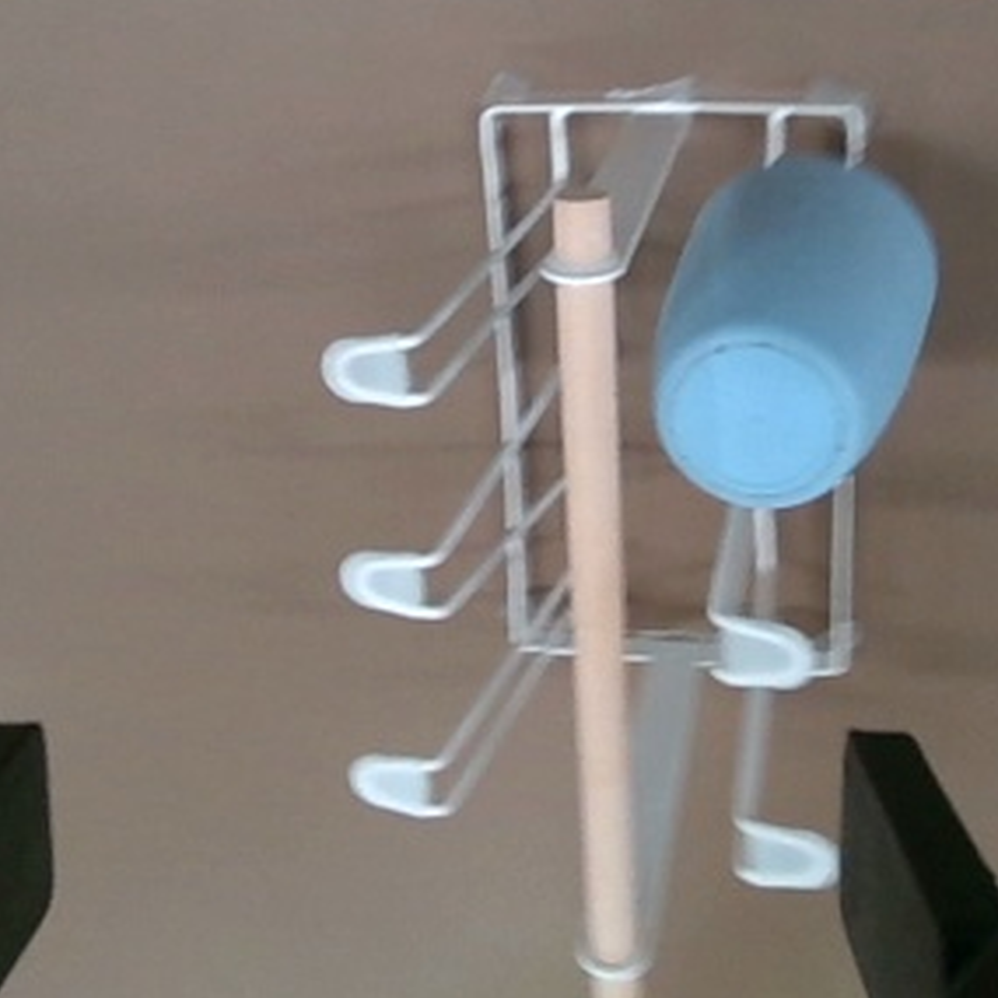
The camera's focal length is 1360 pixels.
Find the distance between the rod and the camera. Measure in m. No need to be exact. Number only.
0.35
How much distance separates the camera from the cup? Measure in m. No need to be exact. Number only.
0.33
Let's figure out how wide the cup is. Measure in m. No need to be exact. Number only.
0.07
